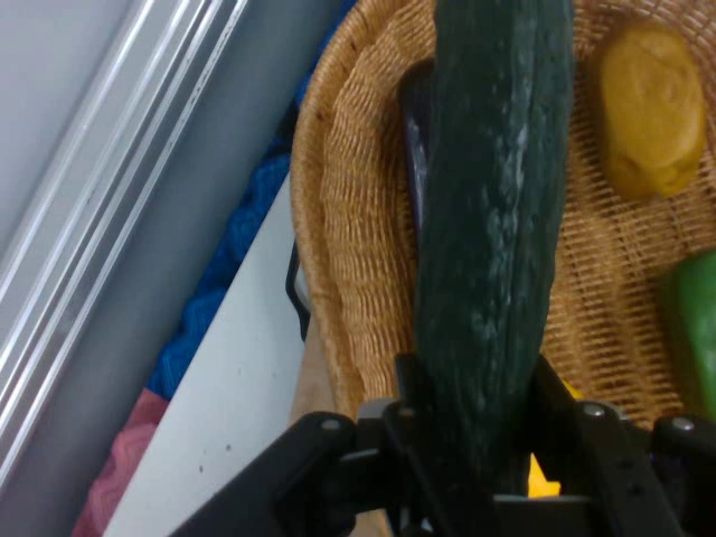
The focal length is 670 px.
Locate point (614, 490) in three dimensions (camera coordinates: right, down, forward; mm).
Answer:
(38, 33, 102)

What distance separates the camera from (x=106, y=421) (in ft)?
2.314

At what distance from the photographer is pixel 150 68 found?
0.535m

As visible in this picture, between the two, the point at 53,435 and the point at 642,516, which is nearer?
the point at 642,516

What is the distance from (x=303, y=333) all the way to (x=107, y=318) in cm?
28.0

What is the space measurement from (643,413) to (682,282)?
8.1cm

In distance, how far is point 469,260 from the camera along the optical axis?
14.8 cm

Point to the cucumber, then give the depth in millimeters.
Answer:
(492, 246), 145 millimeters

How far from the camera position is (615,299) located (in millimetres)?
369

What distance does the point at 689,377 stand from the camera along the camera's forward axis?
0.319m

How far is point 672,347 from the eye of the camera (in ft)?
1.126

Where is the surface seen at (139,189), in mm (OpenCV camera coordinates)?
(-184, -66, 571)

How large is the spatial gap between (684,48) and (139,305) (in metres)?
0.517

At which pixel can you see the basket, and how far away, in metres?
(347, 281), 0.371 metres

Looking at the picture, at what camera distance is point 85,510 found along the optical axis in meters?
0.709

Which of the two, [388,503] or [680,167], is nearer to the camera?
[388,503]

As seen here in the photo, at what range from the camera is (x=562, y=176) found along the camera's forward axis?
15.2 centimetres

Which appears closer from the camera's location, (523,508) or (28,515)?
(523,508)

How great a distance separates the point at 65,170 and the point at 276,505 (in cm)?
49.6
